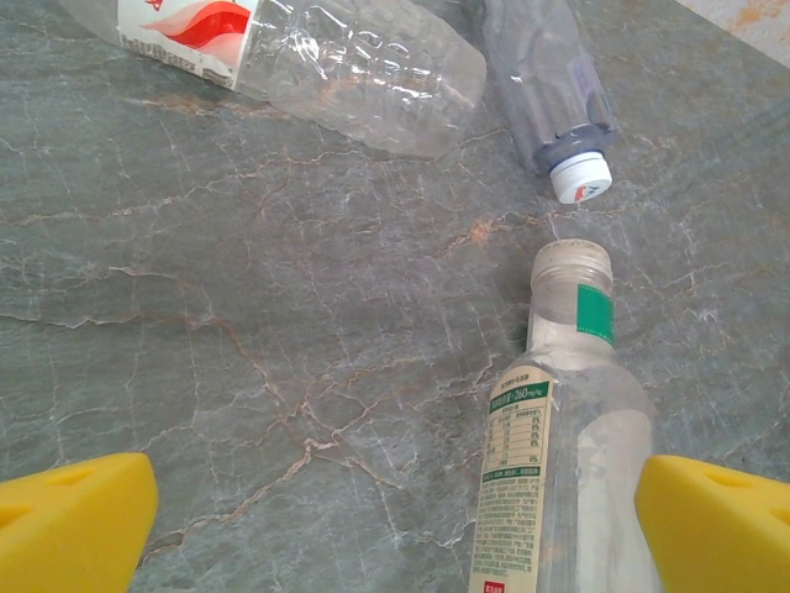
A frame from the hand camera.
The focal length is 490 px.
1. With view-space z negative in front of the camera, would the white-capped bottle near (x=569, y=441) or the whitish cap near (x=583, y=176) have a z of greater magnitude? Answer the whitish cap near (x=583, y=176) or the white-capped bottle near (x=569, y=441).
the whitish cap
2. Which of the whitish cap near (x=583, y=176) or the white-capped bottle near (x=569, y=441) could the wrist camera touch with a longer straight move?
the whitish cap
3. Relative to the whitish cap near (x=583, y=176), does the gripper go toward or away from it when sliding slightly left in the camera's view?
away from
